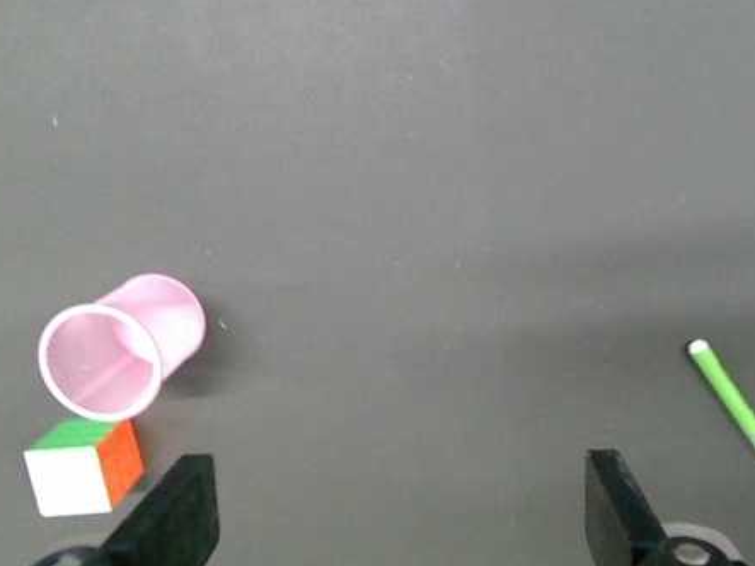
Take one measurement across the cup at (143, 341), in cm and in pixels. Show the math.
Physical size ≈ 12.2 cm
Edges: (48, 386), (203, 314)
Apparent size = sqrt((203 - 48)^2 + (386 - 314)^2) = 171 px
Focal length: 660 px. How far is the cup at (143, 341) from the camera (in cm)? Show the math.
Distance = focal length * physical size / apparent size = 660 * 12.2 / 171 = 47.1 cm
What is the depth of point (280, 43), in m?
0.508
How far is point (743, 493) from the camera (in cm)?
58.4
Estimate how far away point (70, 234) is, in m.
0.547
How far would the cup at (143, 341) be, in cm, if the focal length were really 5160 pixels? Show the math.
Distance = focal length * physical size / apparent size = 5160 * 12.2 / 171 = 368.1 cm
